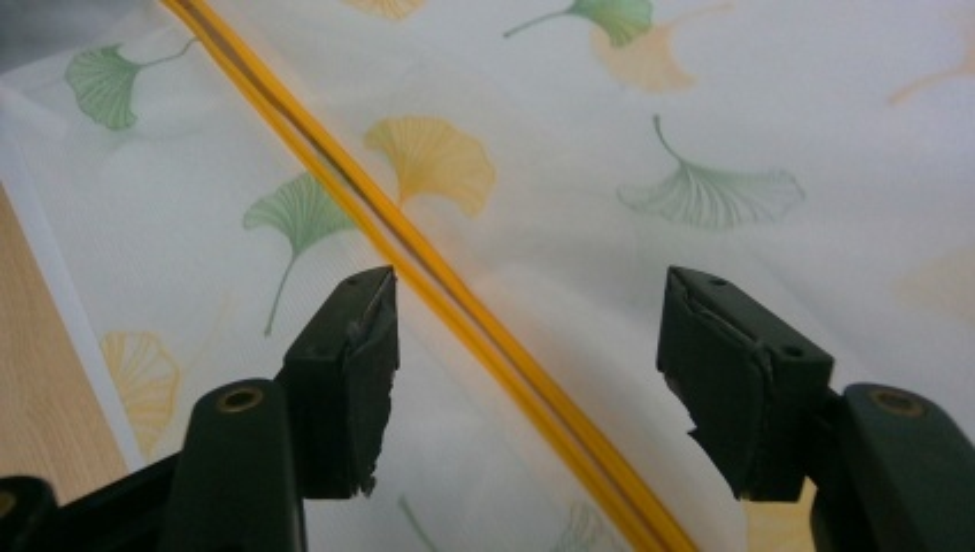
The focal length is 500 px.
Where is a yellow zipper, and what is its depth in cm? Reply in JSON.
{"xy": [608, 477], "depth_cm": 13.2}
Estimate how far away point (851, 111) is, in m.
0.17
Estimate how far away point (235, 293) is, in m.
0.17
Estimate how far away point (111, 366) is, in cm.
16.5
